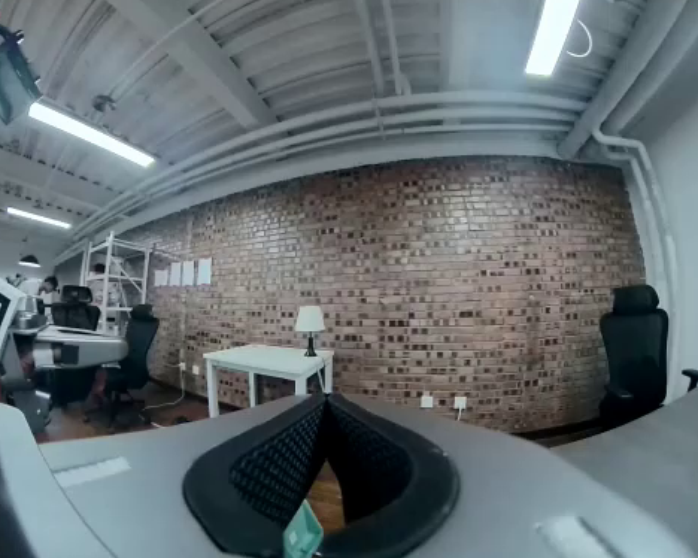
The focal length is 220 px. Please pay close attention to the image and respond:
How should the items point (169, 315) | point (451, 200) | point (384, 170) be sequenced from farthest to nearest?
1. point (169, 315)
2. point (384, 170)
3. point (451, 200)

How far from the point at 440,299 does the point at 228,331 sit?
1.978m

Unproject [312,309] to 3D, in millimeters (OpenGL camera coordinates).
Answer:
(-258, -218, -1566)

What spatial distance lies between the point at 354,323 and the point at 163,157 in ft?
10.290

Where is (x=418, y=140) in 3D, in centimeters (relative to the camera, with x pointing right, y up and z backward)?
(64.0, 123.8, -183.6)

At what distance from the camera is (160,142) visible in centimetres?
190.8

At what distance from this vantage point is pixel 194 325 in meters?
2.157

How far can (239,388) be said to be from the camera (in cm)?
192.1

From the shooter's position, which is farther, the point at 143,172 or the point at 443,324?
the point at 143,172

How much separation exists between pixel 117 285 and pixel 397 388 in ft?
12.025

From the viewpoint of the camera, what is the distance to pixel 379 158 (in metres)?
1.898

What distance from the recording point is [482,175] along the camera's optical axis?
5.548 feet

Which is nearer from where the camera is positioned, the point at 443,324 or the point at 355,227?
the point at 443,324

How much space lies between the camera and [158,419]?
4.716 ft

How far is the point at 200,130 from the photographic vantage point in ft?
6.210

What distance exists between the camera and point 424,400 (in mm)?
1576

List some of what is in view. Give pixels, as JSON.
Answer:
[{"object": "green dustpan", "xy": [299, 539]}]

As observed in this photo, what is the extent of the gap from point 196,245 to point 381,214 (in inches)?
83.59
